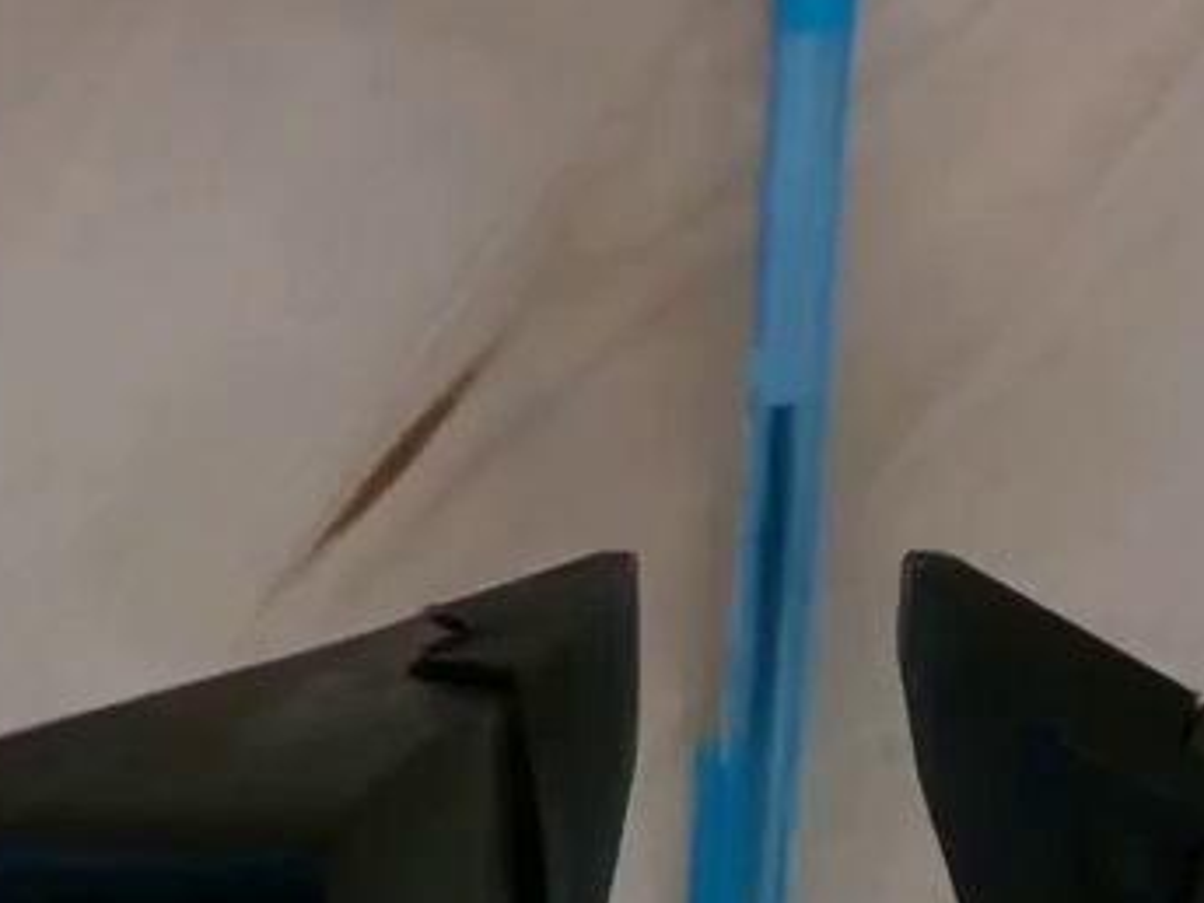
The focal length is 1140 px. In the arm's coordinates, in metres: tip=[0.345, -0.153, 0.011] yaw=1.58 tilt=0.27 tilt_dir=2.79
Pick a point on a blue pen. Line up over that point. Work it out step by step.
Blue pen: at (747, 761)
Spot straight below the gripper: (714, 578)
Offset right in the image ≈ 0.004 m
Offset up in the image ≈ -0.019 m
Image right, in the arm's axes = (cos(yaw), sin(yaw)) = (cos(1.58), sin(1.58)) = (-0.009, 1.000)
Image up, in the arm's axes = (-sin(yaw), cos(yaw)) = (-1.000, -0.009)
Move = offset right × image right + offset up × image up = 0.004 × (-0.009, 1.000) + (-0.019) × (-1.000, -0.009) = (0.019, 0.004) m
New position = tip + move = (0.345, -0.153) + (0.019, 0.004) = (0.364, -0.149) m
Distance to move = √(0.019² + 0.004²) = 0.019 m
Lined up before the move (within 0.02 m)? 0.019 < 0.02, so yes
